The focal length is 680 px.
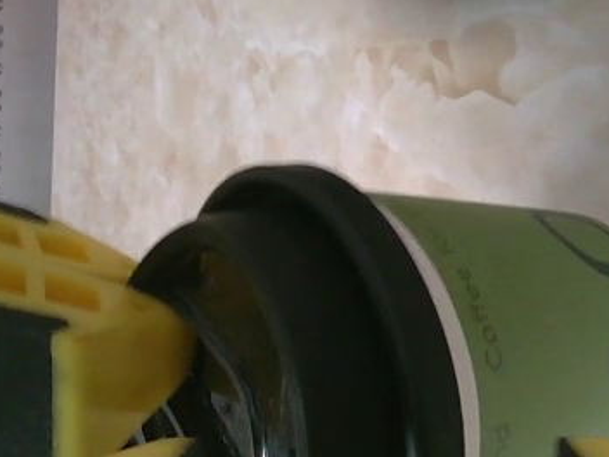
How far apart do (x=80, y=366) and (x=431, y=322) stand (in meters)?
0.06

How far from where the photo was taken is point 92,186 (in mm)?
575

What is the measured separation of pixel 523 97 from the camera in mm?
209

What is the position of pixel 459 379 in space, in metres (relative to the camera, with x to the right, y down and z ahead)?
(0.024, 0.024, 0.105)

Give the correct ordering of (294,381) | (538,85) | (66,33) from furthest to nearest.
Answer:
(66,33)
(538,85)
(294,381)

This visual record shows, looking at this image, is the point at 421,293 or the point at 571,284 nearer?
the point at 421,293

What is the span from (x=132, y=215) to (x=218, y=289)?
387 mm

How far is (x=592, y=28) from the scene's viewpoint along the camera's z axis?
0.19m

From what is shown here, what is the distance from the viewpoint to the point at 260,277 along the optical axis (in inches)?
4.12

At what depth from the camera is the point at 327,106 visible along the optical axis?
0.972 feet

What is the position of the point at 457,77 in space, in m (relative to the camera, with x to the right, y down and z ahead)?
(0.053, -0.053, 0.232)

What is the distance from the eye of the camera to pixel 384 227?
0.11 m

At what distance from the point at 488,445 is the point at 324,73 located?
0.22 meters

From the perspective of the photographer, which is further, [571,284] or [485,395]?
[571,284]

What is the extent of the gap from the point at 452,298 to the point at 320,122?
199mm

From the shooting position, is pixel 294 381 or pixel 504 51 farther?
pixel 504 51

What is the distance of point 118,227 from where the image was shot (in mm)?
525

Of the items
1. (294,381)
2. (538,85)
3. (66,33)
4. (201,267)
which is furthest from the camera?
(66,33)

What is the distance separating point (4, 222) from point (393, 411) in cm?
8.9

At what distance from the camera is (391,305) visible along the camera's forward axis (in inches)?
3.91

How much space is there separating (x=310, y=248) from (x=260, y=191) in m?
0.02

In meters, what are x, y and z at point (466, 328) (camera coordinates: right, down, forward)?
(0.027, 0.016, 0.111)

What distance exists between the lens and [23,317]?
114 mm
